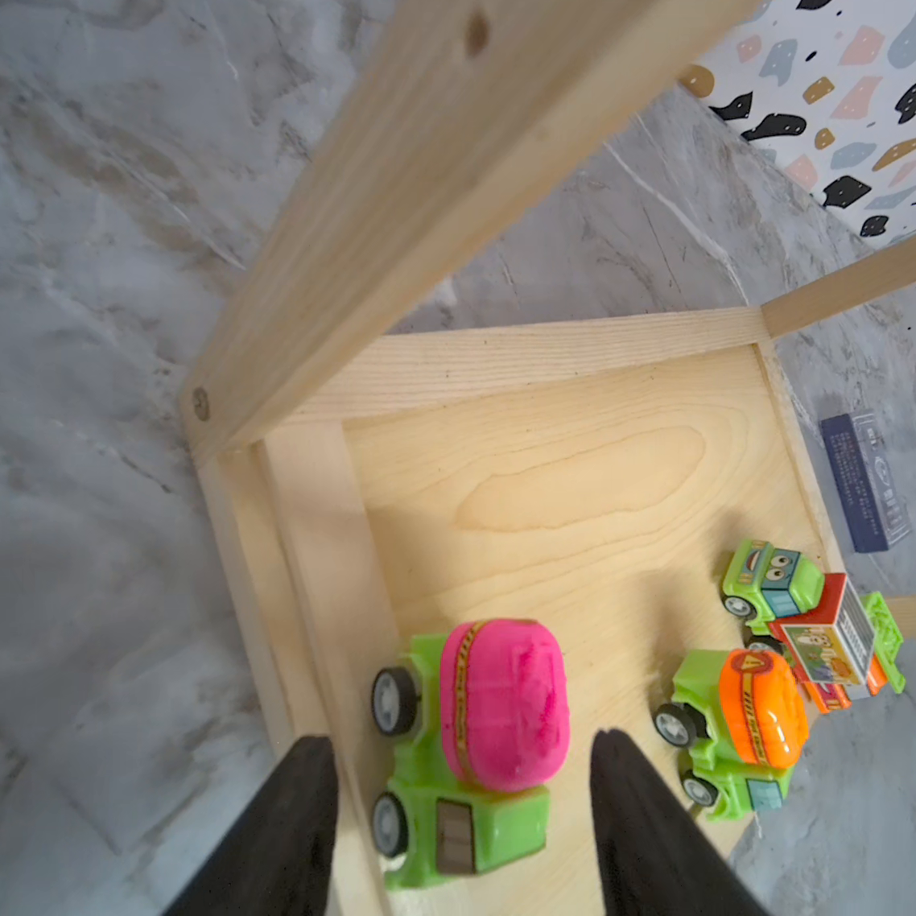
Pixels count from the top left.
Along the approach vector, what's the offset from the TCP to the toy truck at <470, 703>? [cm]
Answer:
1.0 centimeters
